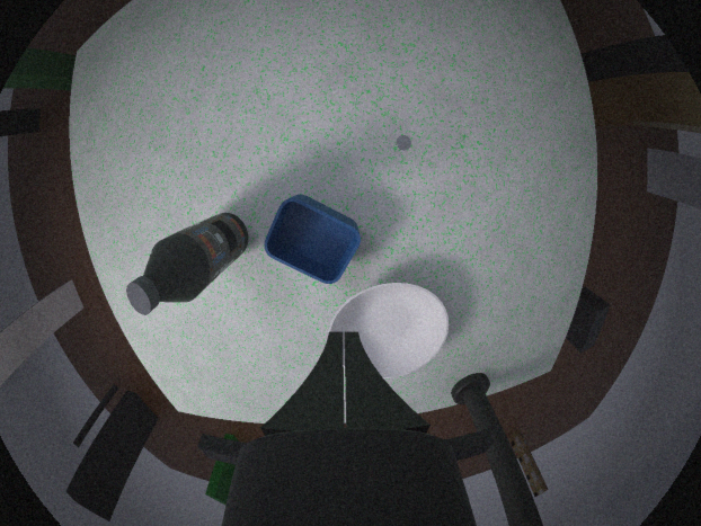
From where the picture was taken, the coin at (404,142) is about 10.7 in away.
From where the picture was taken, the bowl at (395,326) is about 14.4 in away.
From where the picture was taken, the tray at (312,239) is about 12.4 in away.
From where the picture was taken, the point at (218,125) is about 10.0 in away.
